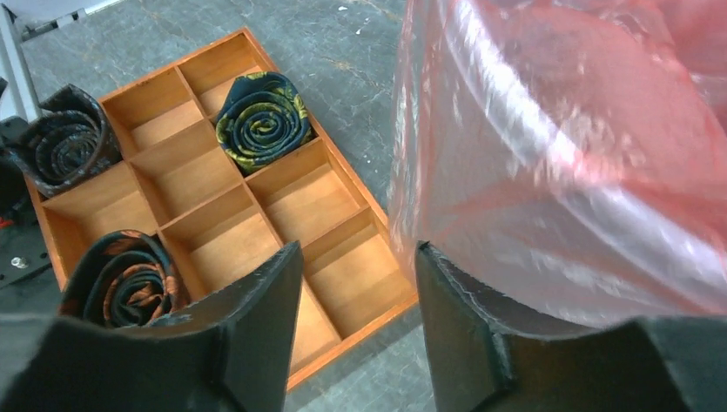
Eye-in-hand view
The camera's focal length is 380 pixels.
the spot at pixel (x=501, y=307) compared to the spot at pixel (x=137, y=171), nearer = spot at pixel (x=501, y=307)
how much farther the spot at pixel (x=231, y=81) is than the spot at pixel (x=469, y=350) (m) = 0.365
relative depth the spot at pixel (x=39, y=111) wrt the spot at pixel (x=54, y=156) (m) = 0.092
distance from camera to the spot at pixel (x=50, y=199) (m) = 0.342
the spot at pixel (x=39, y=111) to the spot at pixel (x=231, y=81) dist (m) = 0.234
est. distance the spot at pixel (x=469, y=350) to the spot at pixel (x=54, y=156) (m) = 0.427
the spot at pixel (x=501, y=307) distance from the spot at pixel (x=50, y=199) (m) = 0.412
